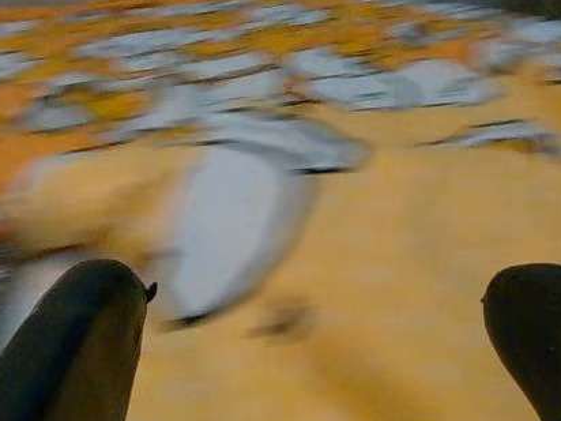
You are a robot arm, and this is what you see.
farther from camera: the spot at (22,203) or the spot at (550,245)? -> the spot at (22,203)
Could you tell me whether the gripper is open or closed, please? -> The gripper is open.
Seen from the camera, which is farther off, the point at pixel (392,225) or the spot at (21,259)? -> the spot at (21,259)
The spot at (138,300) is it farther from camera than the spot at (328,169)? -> nope
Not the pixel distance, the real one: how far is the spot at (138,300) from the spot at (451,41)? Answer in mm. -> around 743 mm
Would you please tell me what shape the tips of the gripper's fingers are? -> The fingertips are rounded.
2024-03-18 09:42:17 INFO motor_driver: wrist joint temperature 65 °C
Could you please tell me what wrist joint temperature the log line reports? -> 65 °C
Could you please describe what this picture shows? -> It is a blurry close view of a yellow-orange surface with many pale grey-white patches, seen between two dark gripper fingers.
